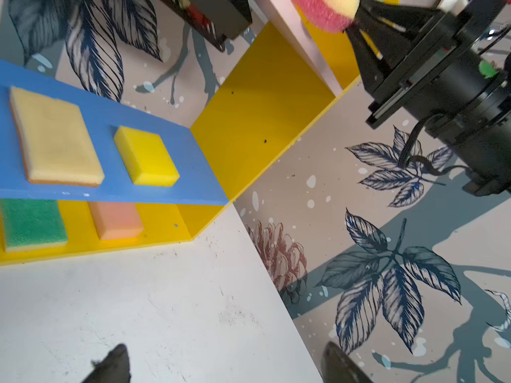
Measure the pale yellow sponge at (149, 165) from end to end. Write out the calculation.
Physical size ~ 9.2 cm
Edges: (131, 128), (160, 186)
Size in the image = sqrt((160 - 131)**2 + (186 - 128)**2) = 65 px
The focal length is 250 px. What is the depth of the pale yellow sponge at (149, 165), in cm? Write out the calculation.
Distance from the camera = focal length * physical size / size in the image = 250 * 9.2 / 65 = 35.4 cm
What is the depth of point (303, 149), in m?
0.744
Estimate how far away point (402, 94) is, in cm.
22.2
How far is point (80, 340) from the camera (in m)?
0.326
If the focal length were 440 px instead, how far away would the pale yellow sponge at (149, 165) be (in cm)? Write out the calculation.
Distance from the camera = focal length * physical size / size in the image = 440 * 9.2 / 65 = 62.3 cm
